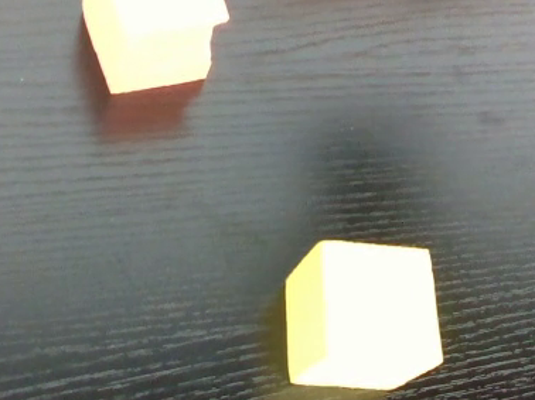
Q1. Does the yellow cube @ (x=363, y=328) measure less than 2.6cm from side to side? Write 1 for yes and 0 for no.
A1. 0

